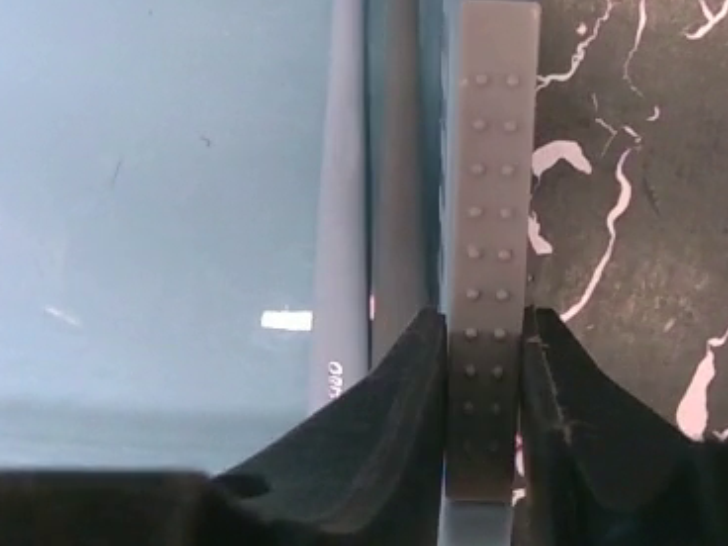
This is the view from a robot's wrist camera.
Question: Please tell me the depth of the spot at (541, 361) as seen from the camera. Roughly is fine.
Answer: 11 centimeters.

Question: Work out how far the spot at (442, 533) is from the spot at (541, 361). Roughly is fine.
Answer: 4 centimeters.

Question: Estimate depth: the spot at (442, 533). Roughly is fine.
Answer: 13 centimeters.

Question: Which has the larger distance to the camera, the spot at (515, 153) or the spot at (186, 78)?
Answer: The spot at (186, 78).

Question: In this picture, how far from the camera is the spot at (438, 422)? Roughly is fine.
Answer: 11 centimeters.

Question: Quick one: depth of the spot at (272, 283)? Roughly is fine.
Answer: 22 centimeters.

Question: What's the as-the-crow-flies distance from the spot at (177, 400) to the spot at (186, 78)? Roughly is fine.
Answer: 8 centimeters.

